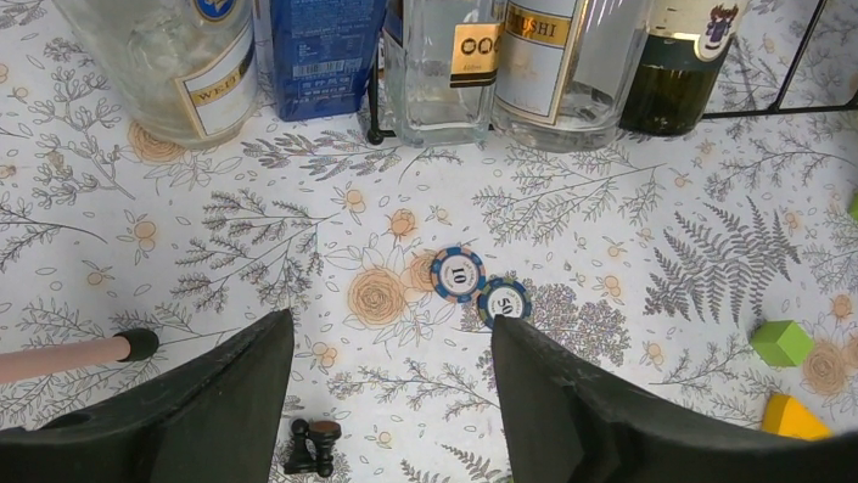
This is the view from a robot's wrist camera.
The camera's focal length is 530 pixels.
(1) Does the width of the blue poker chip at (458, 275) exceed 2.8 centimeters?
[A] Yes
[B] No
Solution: A
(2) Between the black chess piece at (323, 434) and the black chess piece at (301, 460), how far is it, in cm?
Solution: 2.0 centimeters
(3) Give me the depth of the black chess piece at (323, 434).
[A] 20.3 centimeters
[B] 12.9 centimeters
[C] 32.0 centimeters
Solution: C
